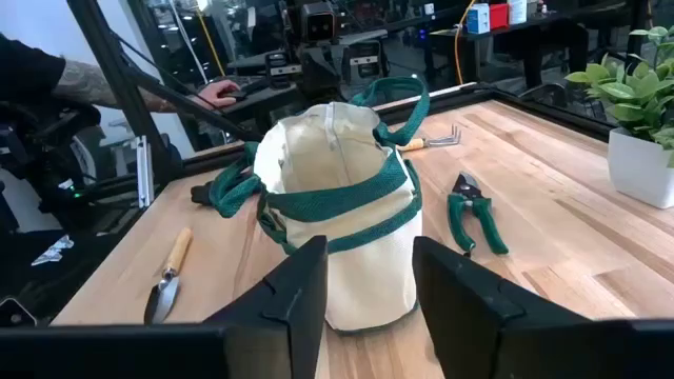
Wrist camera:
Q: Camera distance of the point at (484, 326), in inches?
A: 2.5 in.
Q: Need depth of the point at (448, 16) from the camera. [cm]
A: 329.6 cm.
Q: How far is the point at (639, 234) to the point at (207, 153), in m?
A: 0.816 m.
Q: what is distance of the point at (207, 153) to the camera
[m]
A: 0.841 m.
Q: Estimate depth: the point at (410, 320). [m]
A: 0.280 m.
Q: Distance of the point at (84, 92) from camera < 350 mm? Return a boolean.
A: False
